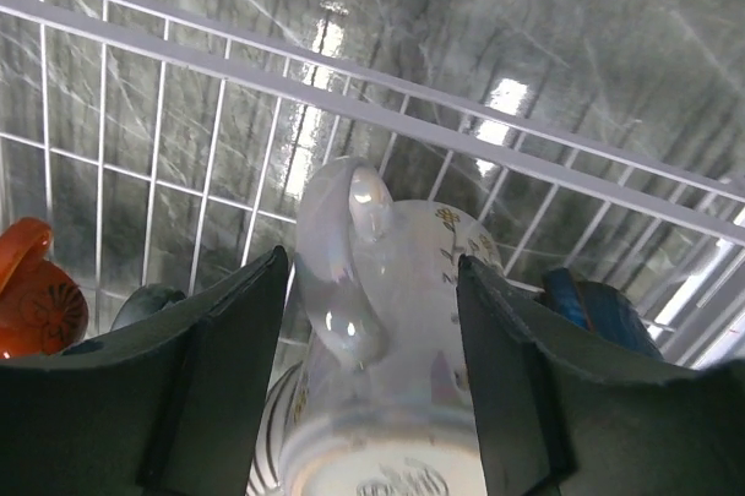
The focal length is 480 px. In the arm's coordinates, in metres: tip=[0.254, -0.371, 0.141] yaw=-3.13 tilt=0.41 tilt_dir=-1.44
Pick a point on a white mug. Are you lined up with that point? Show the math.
White mug: at (376, 410)
Where the gripper would land: (371, 262)
Offset right in the image ≈ 0.005 m
Offset up in the image ≈ -0.028 m
Image right, in the arm's axes = (cos(yaw), sin(yaw)) = (cos(-3.13), sin(-3.13)) = (-1.000, -0.012)
Image up, in the arm's axes = (-sin(yaw), cos(yaw)) = (0.012, -1.000)
Move = offset right × image right + offset up × image up = 0.005 × (-1.000, -0.012) + (-0.028) × (0.012, -1.000) = (-0.005, 0.028) m
Target = tip + move = (0.254, -0.371) + (-0.005, 0.028) = (0.249, -0.343) m
Length of the move = √((-0.005)² + 0.028²) = 0.028 m
Lined up (within 0.02 m)? 0.028 ≥ 0.02, so no
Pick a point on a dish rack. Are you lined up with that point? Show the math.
Dish rack: at (719, 282)
Where the gripper would land: (371, 262)
Offset right in the image ≈ 0.201 m
Offset up in the image ≈ -0.089 m
Image right, in the arm's axes = (cos(yaw), sin(yaw)) = (cos(-3.13), sin(-3.13)) = (-1.000, -0.012)
Image up, in the arm's axes = (-sin(yaw), cos(yaw)) = (0.012, -1.000)
Move = offset right × image right + offset up × image up = 0.201 × (-1.000, -0.012) + (-0.089) × (0.012, -1.000) = (-0.202, 0.087) m
Target = tip + move = (0.254, -0.371) + (-0.202, 0.087) = (0.052, -0.284) m
Length of the move = √((-0.202)² + 0.087²) = 0.220 m
Lined up (within 0.02 m)? 0.220 ≥ 0.02, so no
